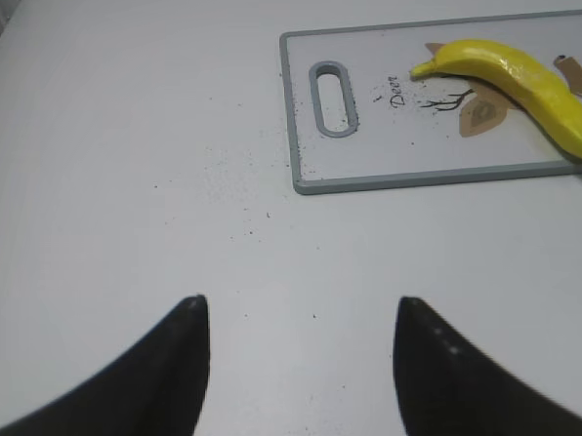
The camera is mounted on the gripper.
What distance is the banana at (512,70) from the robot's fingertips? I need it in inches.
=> approximately 16.3 in
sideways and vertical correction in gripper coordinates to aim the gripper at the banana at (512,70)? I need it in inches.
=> 7.8 in right, then 1.3 in up
